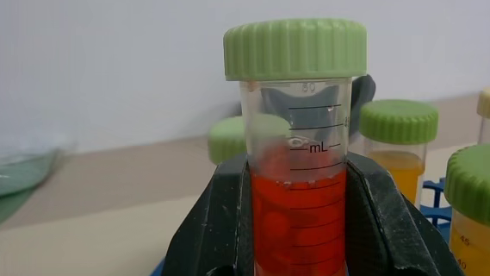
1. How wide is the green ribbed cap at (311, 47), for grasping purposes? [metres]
Around 0.012 metres across.
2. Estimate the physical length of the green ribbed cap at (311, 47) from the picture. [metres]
0.031 metres, roughly.
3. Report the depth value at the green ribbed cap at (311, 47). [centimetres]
It's about 6.7 centimetres away.
